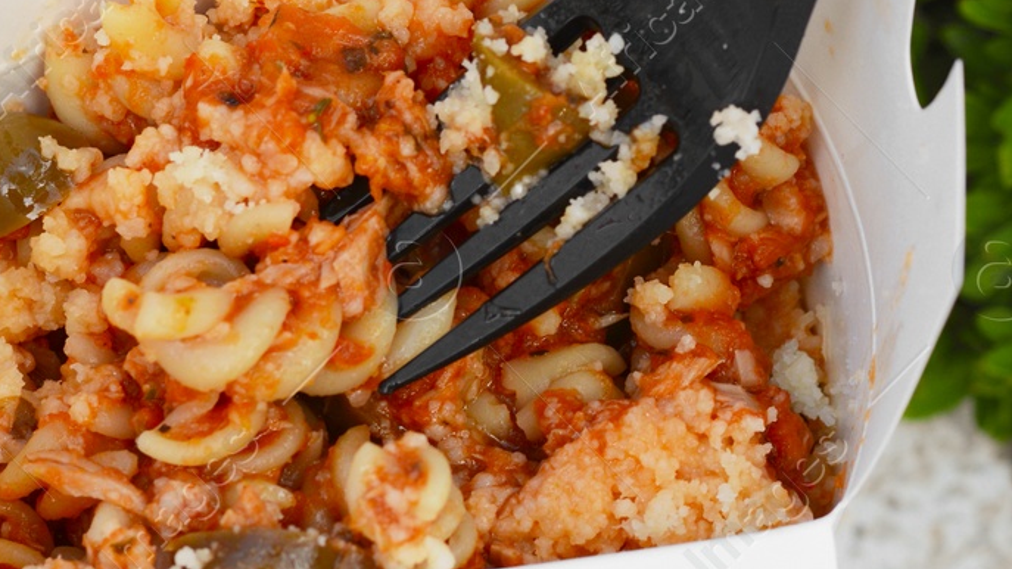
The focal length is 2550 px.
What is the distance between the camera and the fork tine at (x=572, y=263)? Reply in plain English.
I'd estimate 9.8 in.

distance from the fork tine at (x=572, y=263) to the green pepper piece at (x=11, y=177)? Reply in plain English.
Around 2.2 in, point to point.

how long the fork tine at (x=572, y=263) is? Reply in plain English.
Roughly 1.5 in at its longest.

